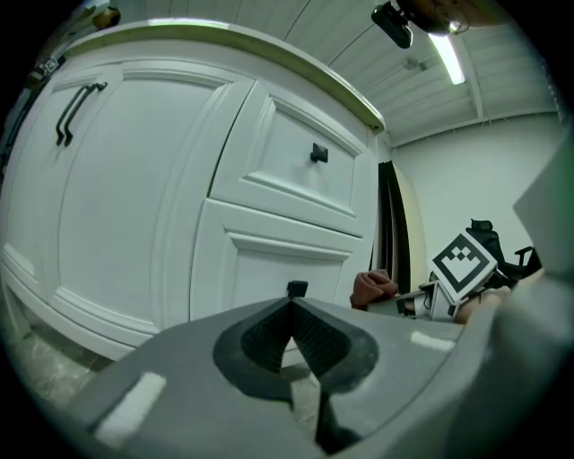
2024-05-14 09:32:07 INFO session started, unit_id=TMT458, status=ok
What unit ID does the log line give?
TMT458
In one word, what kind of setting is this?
Indoors
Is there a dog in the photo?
No, there isn't.
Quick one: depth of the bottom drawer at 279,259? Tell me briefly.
Depth: 0.190 meters.
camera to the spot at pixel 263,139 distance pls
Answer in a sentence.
I'd say 0.176 meters.
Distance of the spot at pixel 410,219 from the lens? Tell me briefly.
Roughly 1.426 meters from the viewpoint.
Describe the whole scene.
A wide fisheye view shows a white cabinet with panelled doors, drawers and dark handles, with a grey gripper in the foreground. To the right, a black-and-white square marker is visible near a hand, with a black office chair behind it. A bright strip light hangs from the pale ceiling.
